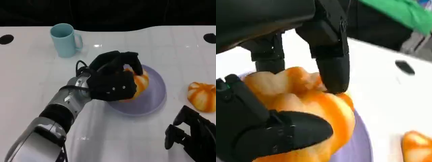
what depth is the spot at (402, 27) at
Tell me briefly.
Maybe 718 mm.

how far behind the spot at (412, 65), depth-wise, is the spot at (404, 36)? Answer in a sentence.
I'd say 186 mm.

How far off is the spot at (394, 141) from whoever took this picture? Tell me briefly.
Maybe 308 mm.

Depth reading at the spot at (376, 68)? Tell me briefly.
Roughly 469 mm from the viewpoint.

